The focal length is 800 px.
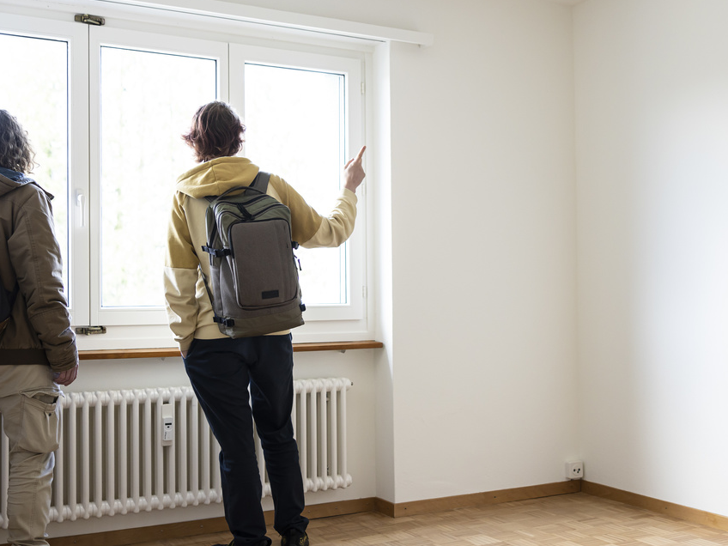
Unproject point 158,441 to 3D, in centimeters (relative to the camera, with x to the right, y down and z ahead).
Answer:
(-80, 66, 313)

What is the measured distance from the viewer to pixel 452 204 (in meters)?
3.79

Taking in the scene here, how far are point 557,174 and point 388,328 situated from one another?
125cm

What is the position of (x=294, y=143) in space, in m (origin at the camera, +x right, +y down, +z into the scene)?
(-0.31, -0.58, 3.62)

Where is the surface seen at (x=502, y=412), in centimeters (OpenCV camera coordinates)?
(67, 68, 387)

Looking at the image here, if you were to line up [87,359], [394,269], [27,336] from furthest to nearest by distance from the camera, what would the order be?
[394,269]
[87,359]
[27,336]

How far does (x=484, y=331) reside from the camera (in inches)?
151

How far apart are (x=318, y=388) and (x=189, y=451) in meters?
0.60

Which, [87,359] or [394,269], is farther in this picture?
[394,269]

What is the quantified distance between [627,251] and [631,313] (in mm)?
299

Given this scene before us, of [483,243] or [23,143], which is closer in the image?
[23,143]

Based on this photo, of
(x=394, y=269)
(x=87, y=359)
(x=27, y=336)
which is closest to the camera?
(x=27, y=336)

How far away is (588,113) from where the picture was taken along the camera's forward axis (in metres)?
4.09

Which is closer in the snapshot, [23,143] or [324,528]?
[23,143]

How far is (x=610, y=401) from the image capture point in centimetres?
391

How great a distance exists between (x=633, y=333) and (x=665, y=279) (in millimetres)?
319

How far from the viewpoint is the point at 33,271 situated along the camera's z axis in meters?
2.36

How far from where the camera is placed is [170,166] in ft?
10.9

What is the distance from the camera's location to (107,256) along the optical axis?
3.18 metres

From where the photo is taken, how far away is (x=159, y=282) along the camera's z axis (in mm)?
3261

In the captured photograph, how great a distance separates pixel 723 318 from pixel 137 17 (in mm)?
2698

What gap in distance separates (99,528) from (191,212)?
4.26 feet

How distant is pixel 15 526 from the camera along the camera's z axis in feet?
7.85
